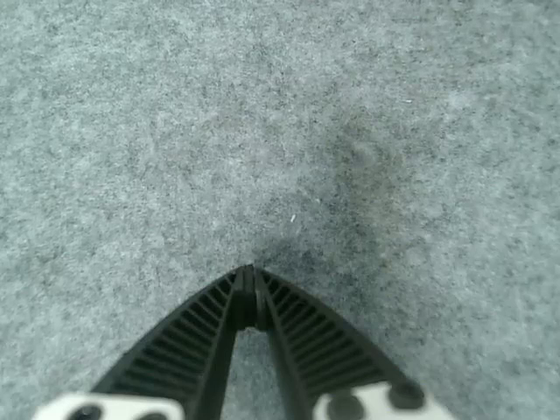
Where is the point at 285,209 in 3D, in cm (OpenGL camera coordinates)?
(0.3, 0.0, -16.9)

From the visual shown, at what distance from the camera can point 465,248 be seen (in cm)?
16.6

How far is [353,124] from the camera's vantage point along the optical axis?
0.602ft

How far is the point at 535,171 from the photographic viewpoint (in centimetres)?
17.8

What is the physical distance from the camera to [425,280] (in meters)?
0.16

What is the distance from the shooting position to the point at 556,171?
0.18m

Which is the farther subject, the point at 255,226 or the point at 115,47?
the point at 115,47

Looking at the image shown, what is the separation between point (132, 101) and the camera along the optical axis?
18.5 cm

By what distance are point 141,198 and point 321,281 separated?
84 millimetres

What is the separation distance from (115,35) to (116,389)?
6.98 inches

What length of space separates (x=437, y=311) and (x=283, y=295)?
75mm

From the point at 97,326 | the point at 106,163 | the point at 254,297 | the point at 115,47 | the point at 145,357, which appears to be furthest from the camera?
the point at 115,47

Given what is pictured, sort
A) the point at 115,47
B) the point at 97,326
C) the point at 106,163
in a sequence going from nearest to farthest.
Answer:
the point at 97,326 → the point at 106,163 → the point at 115,47

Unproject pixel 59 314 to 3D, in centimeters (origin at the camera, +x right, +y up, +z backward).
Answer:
(-8.5, -4.0, -15.3)

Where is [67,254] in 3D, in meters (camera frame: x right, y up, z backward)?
(-0.085, -0.018, -0.161)

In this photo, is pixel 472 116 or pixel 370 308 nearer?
pixel 370 308

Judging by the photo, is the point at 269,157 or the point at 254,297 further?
the point at 269,157

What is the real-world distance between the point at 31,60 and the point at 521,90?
0.24 meters

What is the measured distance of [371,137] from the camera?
0.595 ft

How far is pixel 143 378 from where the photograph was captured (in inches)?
3.28

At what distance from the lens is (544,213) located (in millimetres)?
172

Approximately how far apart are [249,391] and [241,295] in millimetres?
50

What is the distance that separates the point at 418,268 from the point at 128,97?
151 millimetres
